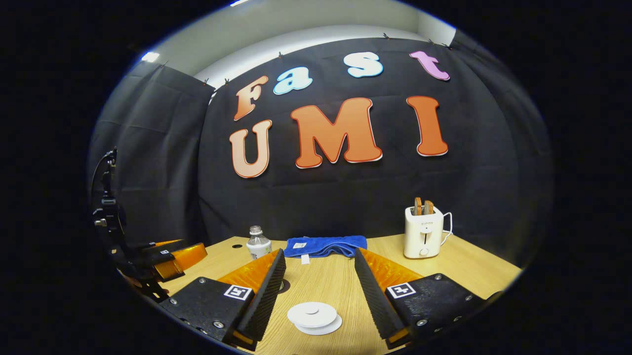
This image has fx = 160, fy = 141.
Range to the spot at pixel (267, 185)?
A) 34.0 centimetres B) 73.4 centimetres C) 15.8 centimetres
B
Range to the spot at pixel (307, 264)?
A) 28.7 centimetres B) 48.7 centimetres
B
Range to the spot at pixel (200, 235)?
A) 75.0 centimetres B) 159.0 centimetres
A
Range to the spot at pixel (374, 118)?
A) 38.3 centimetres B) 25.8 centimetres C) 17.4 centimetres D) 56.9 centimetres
D
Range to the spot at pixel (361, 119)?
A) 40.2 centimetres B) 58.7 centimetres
B
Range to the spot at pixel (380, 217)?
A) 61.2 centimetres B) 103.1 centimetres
A
